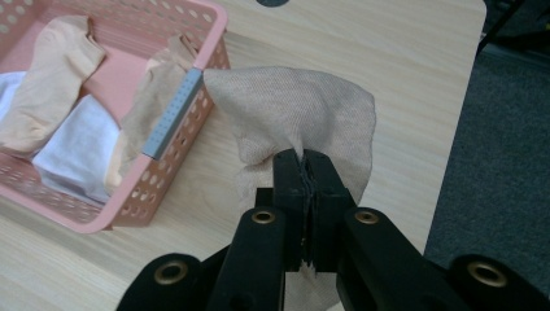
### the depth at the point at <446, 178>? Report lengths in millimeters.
939 millimeters.

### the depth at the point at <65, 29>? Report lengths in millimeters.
336 millimeters.

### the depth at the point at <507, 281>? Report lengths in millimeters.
54 millimeters.

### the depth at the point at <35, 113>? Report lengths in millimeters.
283 millimeters.

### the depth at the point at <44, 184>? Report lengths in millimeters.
259 millimeters.

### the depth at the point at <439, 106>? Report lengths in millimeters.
294 millimeters.

